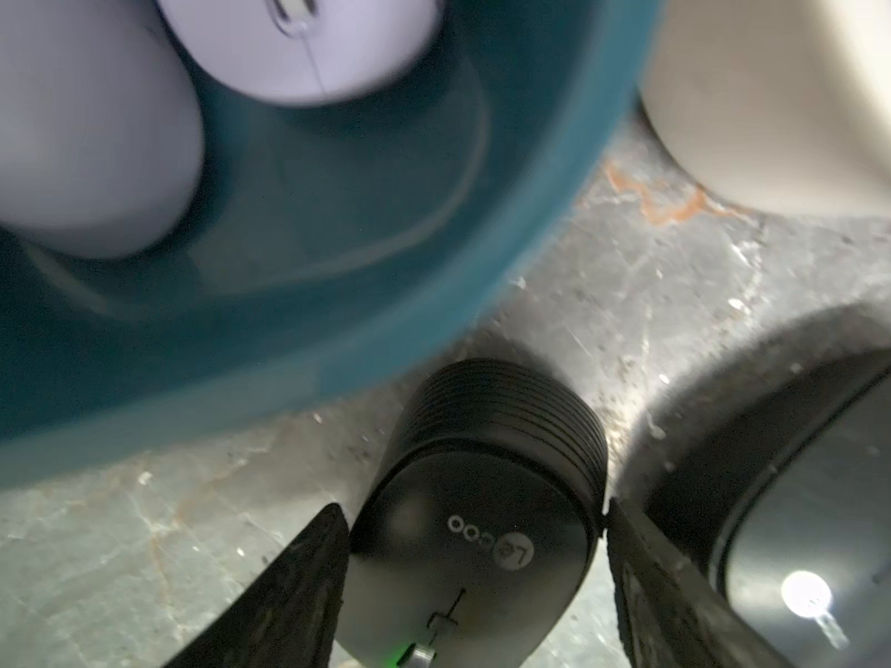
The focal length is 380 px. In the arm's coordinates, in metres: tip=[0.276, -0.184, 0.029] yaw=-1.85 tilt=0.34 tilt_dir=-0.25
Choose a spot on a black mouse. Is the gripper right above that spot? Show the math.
Black mouse: at (478, 537)
Going straight down, the gripper lands at: (480, 531)
Error right in the picture ≈ 0.000 m
Error up in the picture ≈ 0.005 m
Picture right, in the arm's axes = (cos(yaw), sin(yaw)) = (cos(-1.85), sin(-1.85)) = (-0.276, -0.961)
Picture up, in the arm's axes = (-sin(yaw), cos(yaw)) = (0.961, -0.276)
Move = error right · picture right + error up · picture up = 0.000 · (-0.276, -0.961) + 0.005 · (0.961, -0.276) = (0.005, -0.001) m
New position = tip + move = (0.276, -0.184) + (0.005, -0.001) = (0.281, -0.185) m
Distance to move = √(0.005² + (-0.001)²) = 0.005 m
Lined up (within 0.02 m)? 0.005 < 0.02, so yes
